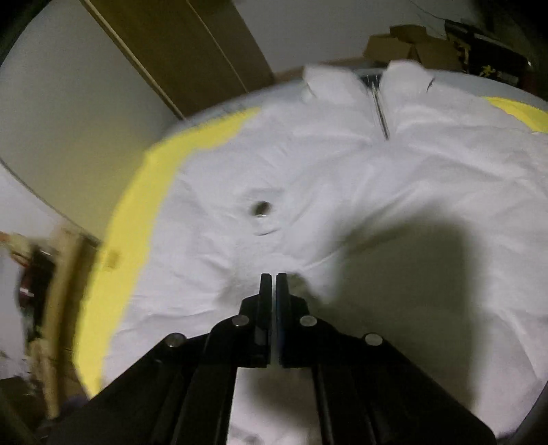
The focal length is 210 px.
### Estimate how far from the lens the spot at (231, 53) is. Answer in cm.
About 89.9 centimetres

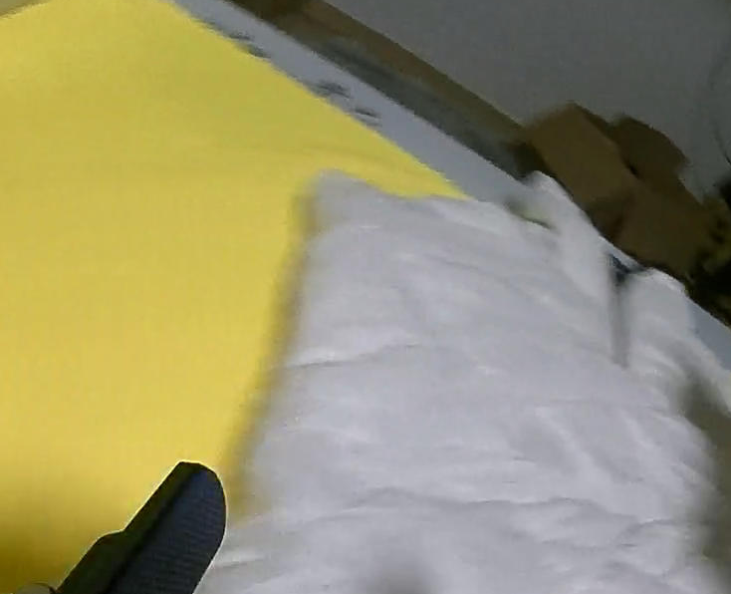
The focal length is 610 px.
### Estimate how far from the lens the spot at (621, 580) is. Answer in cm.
About 27.2 centimetres

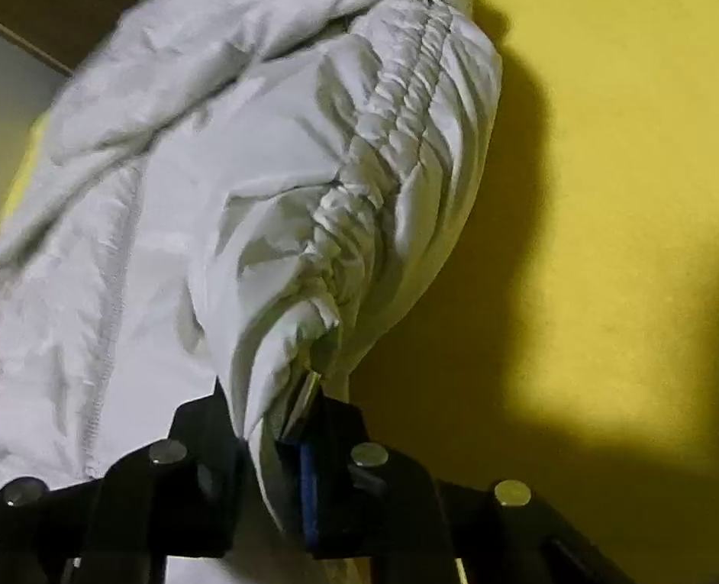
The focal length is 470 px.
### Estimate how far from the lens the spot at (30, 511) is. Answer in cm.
About 5.6 centimetres

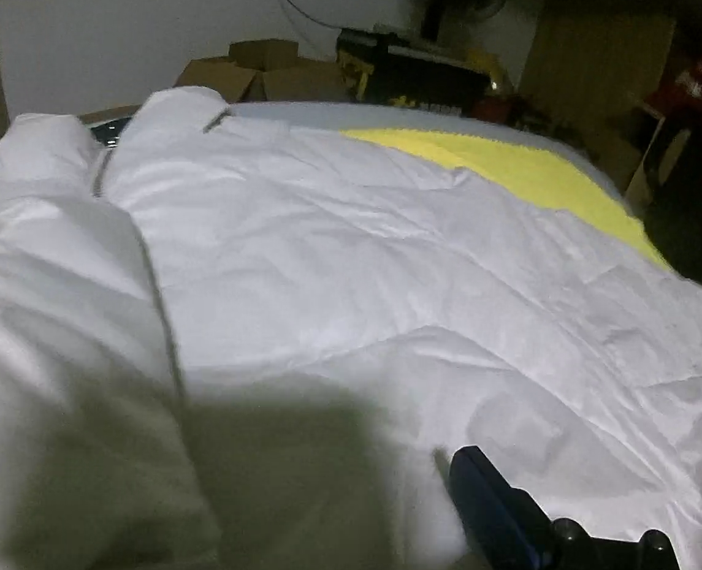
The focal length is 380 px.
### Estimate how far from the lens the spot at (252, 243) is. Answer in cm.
About 19.0 centimetres

